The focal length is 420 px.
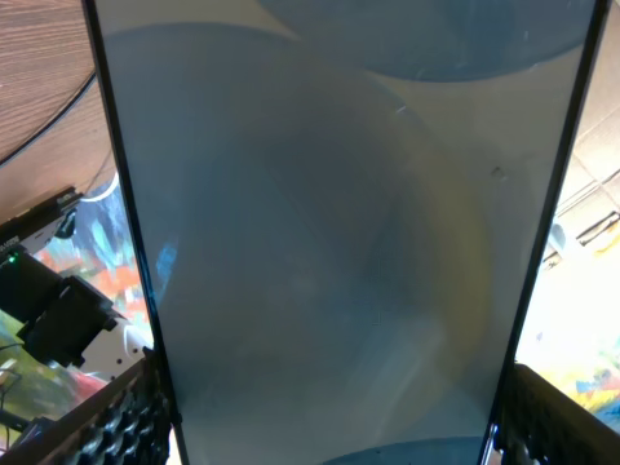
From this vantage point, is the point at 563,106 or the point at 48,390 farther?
the point at 48,390

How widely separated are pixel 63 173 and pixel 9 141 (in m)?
0.163

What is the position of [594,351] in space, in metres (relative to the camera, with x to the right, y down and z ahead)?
(0.775, 0.326, 1.073)

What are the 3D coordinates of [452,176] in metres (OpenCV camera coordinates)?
(0.024, -0.009, 0.069)

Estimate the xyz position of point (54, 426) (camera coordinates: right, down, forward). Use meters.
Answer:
(-0.039, 0.030, 0.067)

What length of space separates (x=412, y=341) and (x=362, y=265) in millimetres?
20

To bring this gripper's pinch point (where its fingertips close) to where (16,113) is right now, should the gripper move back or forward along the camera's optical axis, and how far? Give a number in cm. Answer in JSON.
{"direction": "forward", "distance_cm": 26.1}

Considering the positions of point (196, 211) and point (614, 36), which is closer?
point (196, 211)

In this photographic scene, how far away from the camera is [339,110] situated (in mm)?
66

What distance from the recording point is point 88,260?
3.877 feet

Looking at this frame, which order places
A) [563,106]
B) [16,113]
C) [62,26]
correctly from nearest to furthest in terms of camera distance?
[563,106], [62,26], [16,113]

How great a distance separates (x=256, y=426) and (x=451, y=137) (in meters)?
0.072

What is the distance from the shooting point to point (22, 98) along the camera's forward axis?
0.349m

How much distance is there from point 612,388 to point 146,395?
142.4cm

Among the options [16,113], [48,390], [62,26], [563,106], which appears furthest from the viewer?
[48,390]

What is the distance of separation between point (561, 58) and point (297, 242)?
0.051 metres

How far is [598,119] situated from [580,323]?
542mm

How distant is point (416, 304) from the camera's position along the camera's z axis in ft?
0.258

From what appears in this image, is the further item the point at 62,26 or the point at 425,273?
the point at 62,26

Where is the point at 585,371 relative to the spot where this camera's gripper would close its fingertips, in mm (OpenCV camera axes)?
(767, 356, 1014)

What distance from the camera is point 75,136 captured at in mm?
484

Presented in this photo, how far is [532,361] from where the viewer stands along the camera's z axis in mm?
1129

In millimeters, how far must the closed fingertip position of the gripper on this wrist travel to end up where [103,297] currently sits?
459

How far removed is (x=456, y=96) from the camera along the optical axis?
6.4 centimetres

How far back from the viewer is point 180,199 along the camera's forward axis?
2.91 inches

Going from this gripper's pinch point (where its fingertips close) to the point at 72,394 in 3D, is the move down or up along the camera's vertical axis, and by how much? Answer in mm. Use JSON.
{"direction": "down", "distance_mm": 509}

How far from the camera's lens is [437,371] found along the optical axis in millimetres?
84
